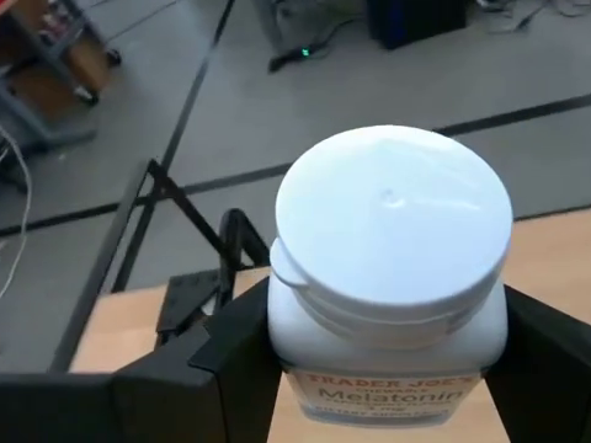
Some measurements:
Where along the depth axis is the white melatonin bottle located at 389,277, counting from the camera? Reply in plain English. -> The camera is separated from the white melatonin bottle located at 389,277 by 6cm.
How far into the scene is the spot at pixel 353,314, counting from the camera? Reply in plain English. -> From where the picture was taken, the spot at pixel 353,314 is about 6cm away.
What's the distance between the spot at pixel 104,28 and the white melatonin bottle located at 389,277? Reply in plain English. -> From the spot at pixel 104,28 to the white melatonin bottle located at 389,277 it is 457cm.
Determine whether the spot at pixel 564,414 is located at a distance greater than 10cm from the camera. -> No
